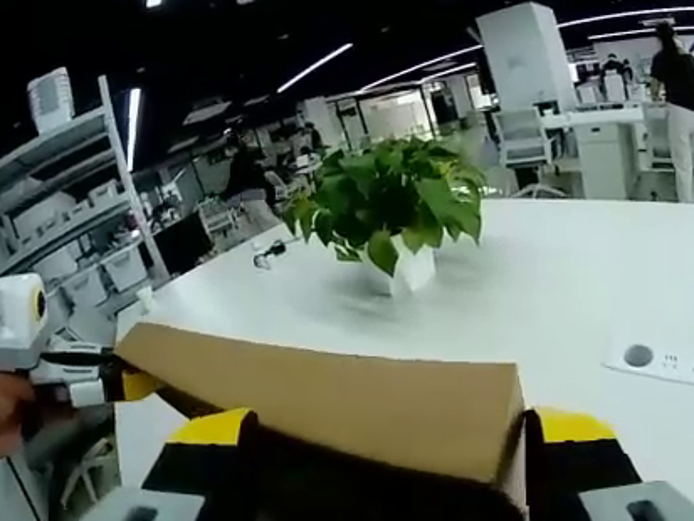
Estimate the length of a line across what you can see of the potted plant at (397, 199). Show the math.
Actual size ≈ 26.2 cm
Edge pixels: (356, 261), (436, 143)
Size in the image = √((436 - 356)² + (261 - 143)²) = 143 px
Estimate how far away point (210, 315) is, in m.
0.887
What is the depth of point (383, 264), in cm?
54.9
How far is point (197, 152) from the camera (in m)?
5.219
